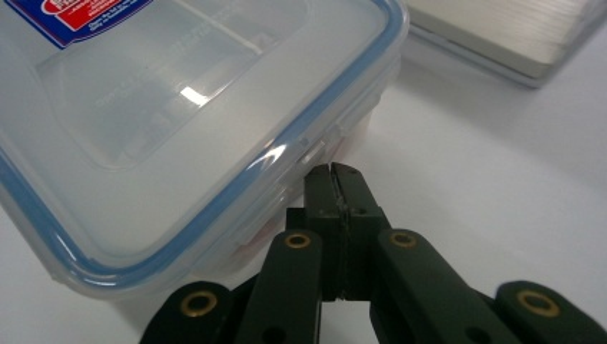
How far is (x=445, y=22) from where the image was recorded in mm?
171

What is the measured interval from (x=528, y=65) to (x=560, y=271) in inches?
3.99

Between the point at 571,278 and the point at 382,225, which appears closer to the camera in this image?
the point at 382,225

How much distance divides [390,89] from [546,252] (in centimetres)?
10.5

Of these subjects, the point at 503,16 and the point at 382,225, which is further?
the point at 503,16

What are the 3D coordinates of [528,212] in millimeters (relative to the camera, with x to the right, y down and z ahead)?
(101, 18, 138)

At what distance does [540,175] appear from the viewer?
145 millimetres

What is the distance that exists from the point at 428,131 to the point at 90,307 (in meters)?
0.177

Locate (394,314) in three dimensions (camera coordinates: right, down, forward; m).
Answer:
(0.019, 0.030, 0.064)

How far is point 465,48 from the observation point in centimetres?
17.4

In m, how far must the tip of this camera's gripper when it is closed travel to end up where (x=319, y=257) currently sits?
0.048

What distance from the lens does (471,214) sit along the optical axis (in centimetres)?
14.0

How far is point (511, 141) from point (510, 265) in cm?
6.2

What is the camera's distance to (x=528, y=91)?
16.6 centimetres

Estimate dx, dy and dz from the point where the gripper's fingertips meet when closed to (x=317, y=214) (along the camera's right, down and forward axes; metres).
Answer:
(-0.005, 0.005, -0.031)

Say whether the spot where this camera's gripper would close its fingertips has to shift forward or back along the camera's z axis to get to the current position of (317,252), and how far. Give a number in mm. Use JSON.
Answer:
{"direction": "back", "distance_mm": 44}

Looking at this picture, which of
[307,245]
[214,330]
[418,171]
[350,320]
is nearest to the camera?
[214,330]

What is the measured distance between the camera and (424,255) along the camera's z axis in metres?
0.066

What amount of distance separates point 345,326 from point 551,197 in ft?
0.360

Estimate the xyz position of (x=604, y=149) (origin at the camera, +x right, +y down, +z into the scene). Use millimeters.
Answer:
(145, -11, 149)

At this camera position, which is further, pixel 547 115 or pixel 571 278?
pixel 547 115

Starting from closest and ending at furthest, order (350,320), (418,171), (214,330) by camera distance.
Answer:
1. (214,330)
2. (350,320)
3. (418,171)

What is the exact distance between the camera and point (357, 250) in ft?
0.260

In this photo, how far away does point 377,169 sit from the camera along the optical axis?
152 millimetres

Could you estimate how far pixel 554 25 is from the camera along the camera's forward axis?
0.545 feet

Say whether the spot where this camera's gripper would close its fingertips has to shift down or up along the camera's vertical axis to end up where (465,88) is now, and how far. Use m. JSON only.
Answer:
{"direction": "up", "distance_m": 0.052}

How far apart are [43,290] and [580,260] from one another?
0.759 ft
